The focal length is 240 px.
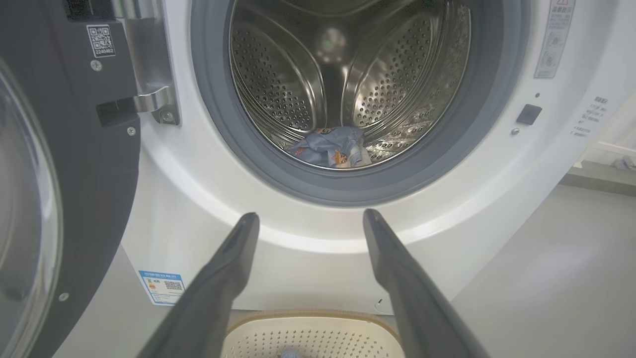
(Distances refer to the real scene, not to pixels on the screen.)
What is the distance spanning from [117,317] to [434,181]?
0.59 meters

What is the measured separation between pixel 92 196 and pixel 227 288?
0.20m

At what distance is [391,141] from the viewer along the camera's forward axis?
60.3cm

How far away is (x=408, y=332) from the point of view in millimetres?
62

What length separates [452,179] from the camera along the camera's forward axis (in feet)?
1.09

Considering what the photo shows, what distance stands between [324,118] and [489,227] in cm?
43.5

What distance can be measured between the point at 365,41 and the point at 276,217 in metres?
0.44

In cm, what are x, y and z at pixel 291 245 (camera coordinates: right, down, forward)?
(-3.8, 8.3, 37.1)

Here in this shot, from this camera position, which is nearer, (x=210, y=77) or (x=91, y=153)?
(x=91, y=153)

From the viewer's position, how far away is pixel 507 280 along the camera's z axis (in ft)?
2.24

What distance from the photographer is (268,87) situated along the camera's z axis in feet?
1.94

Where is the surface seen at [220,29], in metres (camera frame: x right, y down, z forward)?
(-0.088, -0.148, 0.217)

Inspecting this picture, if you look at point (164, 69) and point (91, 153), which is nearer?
point (91, 153)

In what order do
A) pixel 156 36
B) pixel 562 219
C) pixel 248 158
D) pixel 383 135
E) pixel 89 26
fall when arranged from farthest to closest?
1. pixel 562 219
2. pixel 383 135
3. pixel 248 158
4. pixel 156 36
5. pixel 89 26

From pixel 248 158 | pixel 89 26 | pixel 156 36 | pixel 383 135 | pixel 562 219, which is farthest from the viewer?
pixel 562 219

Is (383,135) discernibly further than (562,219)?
No

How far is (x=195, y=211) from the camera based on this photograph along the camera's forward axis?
31.8cm

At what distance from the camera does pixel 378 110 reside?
62.7 cm

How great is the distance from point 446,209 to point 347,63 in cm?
39.1

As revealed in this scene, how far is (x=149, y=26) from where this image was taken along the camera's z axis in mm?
204

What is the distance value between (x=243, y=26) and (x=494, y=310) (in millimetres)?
893

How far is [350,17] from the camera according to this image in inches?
19.44

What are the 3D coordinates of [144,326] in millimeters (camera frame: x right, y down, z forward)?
(-318, 250, 438)
